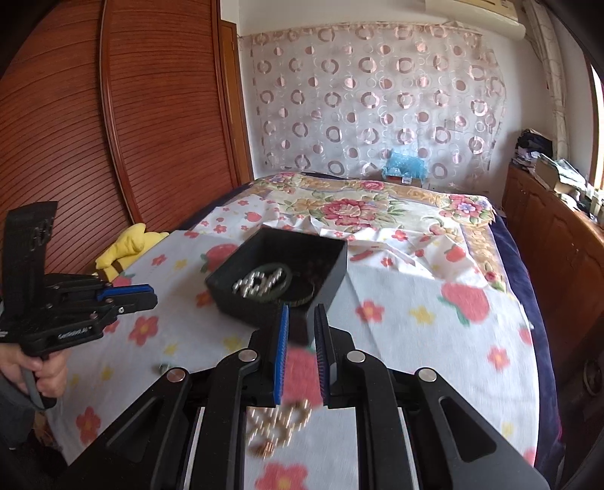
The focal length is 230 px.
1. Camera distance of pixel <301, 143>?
Approximately 1998 millimeters.
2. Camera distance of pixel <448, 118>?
Approximately 1344 millimeters.
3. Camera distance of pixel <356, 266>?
Approximately 327 millimeters.
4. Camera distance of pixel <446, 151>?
Approximately 1511 millimeters.
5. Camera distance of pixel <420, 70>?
Approximately 1214 millimeters.
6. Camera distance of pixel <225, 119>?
Approximately 1138 millimeters.
